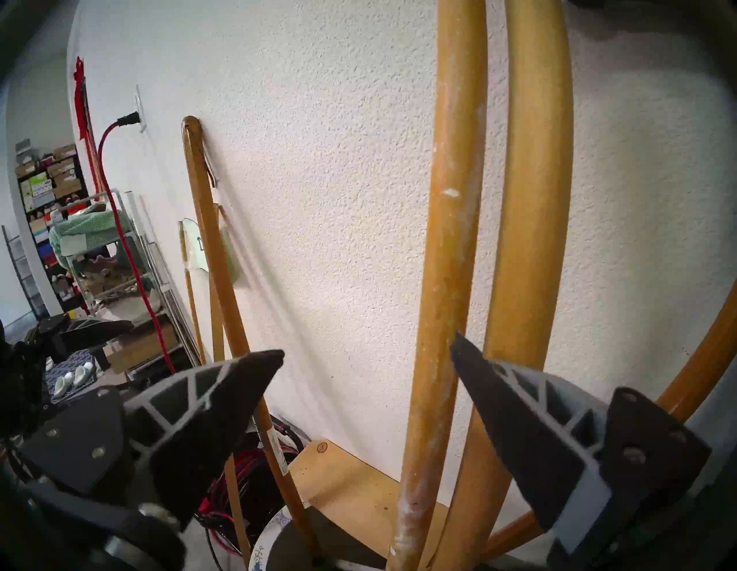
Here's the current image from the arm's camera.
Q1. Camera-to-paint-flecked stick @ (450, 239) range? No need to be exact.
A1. 12 centimetres

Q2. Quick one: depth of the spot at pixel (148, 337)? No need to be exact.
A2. 106 centimetres

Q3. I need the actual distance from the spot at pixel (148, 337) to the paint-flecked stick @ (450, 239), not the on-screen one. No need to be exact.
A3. 136 centimetres

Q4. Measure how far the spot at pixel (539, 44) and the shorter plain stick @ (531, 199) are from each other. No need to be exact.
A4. 7 centimetres

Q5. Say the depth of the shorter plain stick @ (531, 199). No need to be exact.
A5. 11 centimetres

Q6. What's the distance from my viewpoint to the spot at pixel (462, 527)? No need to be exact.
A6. 13 centimetres

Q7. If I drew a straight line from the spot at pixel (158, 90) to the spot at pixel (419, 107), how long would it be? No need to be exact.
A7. 61 centimetres

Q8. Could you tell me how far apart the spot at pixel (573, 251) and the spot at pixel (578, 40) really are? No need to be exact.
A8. 15 centimetres

